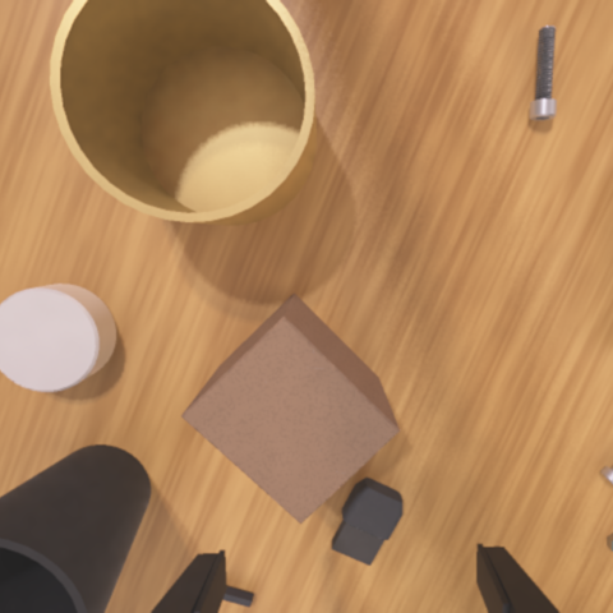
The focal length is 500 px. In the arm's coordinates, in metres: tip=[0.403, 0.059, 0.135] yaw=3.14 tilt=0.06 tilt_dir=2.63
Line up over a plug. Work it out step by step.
Plug: pixel (367, 520)
Spot straight below the gripper: (341, 452)
Error right in the image ≈ 0.015 m
Error up in the image ≈ -0.064 m
Image right, in the arm's axes = (cos(yaw), sin(yaw)) = (cos(3.14), sin(3.14)) = (-1.000, 0.002)
Image up, in the arm's axes = (-sin(yaw), cos(yaw)) = (-0.002, -1.000)
Move = error right × image right + error up × image up = 0.015 × (-1.000, 0.002) + (-0.064) × (-0.002, -1.000) = (-0.015, 0.064) m
Goal = tip + move = (0.403, 0.059) + (-0.015, 0.064) = (0.388, 0.123) m
Length of the move = √((-0.015)² + 0.064²) = 0.066 m
Lined up before the move (within 0.02 m)? 0.066 ≥ 0.02, so no
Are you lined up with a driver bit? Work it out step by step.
Driver bit: pixel (239, 597)
Spot straight below the gripper: (341, 452)
Error right in the image ≈ -0.053 m
Error up in the image ≈ -0.110 m
Image right, in the arm's axes = (cos(yaw), sin(yaw)) = (cos(3.14), sin(3.14)) = (-1.000, 0.002)
Image up, in the arm's axes = (-sin(yaw), cos(yaw)) = (-0.002, -1.000)
Move = error right × image right + error up × image up = -0.053 × (-1.000, 0.002) + (-0.110) × (-0.002, -1.000) = (0.053, 0.110) m
Goal = tip + move = (0.403, 0.059) + (0.053, 0.110) = (0.456, 0.169) m
Length of the move = √(0.053² + 0.110²) = 0.122 m
Lined up (within 0.02 m)? 0.122 ≥ 0.02, so no
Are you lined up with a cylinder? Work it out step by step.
Cylinder: pixel (51, 336)
Spot straight below the gripper: (341, 452)
Error right in the image ≈ -0.127 m
Error up in the image ≈ 0.037 m
Image right, in the arm's axes = (cos(yaw), sin(yaw)) = (cos(3.14), sin(3.14)) = (-1.000, 0.002)
Image up, in the arm's axes = (-sin(yaw), cos(yaw)) = (-0.002, -1.000)
Move = error right × image right + error up × image up = -0.127 × (-1.000, 0.002) + 0.037 × (-0.002, -1.000) = (0.127, -0.037) m
Goal = tip + move = (0.403, 0.059) + (0.127, -0.037) = (0.530, 0.022) m
Length of the move = √(0.127² + (-0.037)²) = 0.132 m
Lined up (within 0.02 m)? 0.132 ≥ 0.02, so no
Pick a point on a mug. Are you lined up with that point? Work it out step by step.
Mug: pixel (187, 105)
Spot straight below the gripper: (341, 452)
Error right in the image ≈ -0.066 m
Error up in the image ≈ 0.140 m
Image right, in the arm's axes = (cos(yaw), sin(yaw)) = (cos(3.14), sin(3.14)) = (-1.000, 0.002)
Image up, in the arm's axes = (-sin(yaw), cos(yaw)) = (-0.002, -1.000)
Move = error right × image right + error up × image up = -0.066 × (-1.000, 0.002) + 0.140 × (-0.002, -1.000) = (0.066, -0.140) m
Goal = tip + move = (0.403, 0.059) + (0.066, -0.140) = (0.469, -0.081) m
Length of the move = √(0.066² + (-0.140)²) = 0.155 m
Lined up (within 0.02 m)? 0.155 ≥ 0.02, so no
